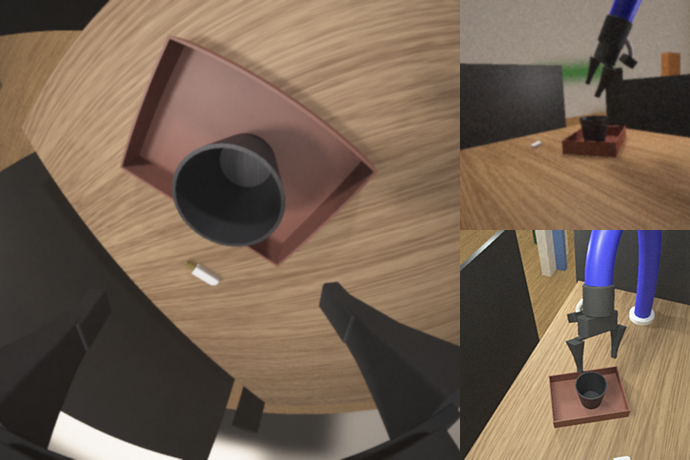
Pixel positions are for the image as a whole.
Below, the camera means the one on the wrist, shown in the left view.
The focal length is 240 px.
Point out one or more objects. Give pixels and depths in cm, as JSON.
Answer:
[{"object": "plug", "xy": [202, 272], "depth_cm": 34.6}, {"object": "cup", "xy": [230, 191], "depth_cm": 24.5}, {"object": "tray", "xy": [234, 105], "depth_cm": 20.8}]

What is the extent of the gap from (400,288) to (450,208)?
0.14 m

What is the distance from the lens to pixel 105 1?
367 mm

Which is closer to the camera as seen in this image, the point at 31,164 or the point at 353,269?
the point at 353,269

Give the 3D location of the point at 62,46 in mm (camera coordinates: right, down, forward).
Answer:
(-864, -989, 780)

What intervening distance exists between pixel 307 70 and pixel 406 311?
0.38 meters

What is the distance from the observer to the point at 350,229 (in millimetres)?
258

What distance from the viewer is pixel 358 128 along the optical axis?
0.632ft

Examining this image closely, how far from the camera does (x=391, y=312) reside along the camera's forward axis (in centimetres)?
32.0

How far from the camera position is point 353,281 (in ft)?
0.99

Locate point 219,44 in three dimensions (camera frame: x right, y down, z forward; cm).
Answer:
(-0.7, -17.2, 17.6)

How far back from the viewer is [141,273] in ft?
1.36

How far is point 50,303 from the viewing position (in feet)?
1.39

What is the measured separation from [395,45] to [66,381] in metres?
0.31

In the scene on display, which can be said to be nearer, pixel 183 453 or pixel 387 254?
pixel 387 254

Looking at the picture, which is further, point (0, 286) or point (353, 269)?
point (0, 286)

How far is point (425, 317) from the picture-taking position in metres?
0.31

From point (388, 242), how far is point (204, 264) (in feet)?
0.85
